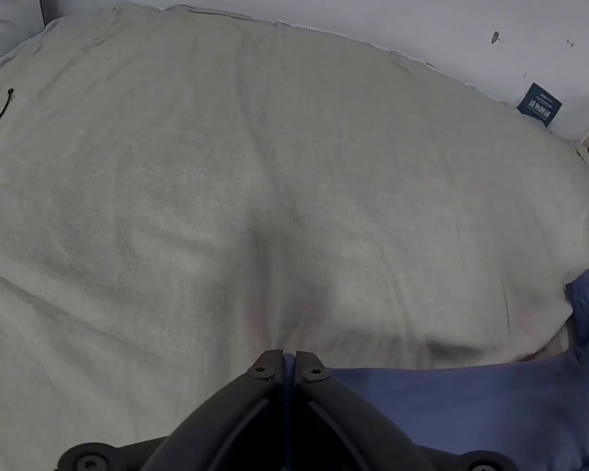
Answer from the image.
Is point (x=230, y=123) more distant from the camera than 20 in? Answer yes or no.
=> No.
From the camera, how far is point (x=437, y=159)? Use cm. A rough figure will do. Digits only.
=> 37
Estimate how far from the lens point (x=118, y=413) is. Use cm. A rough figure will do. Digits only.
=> 15
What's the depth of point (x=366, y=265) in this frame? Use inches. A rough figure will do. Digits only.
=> 10
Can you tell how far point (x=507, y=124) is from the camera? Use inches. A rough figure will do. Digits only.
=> 22
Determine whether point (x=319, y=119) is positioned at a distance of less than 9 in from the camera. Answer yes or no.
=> No.
